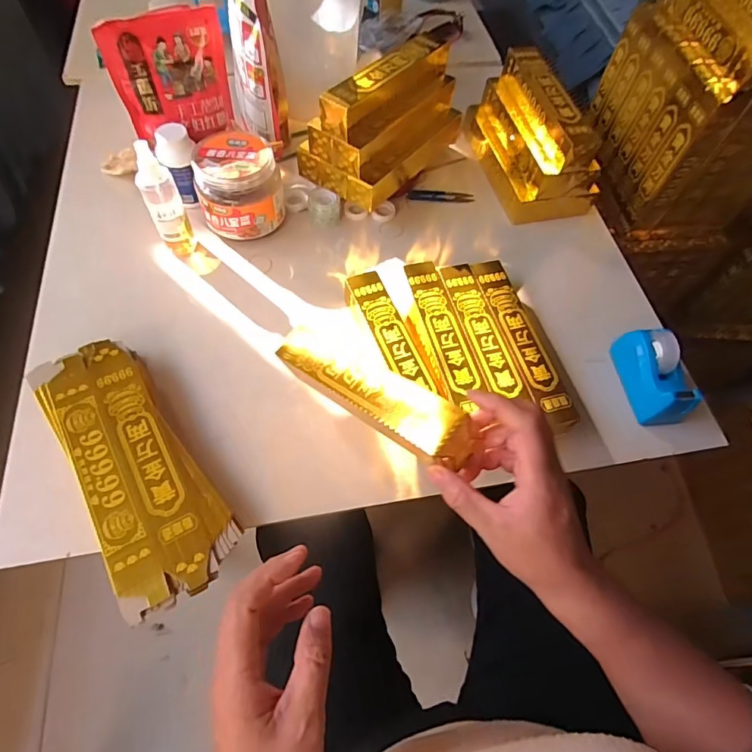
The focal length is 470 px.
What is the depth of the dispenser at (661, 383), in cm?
55.6
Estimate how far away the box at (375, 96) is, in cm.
62.2
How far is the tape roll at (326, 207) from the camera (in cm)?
67.0
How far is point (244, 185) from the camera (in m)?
0.577
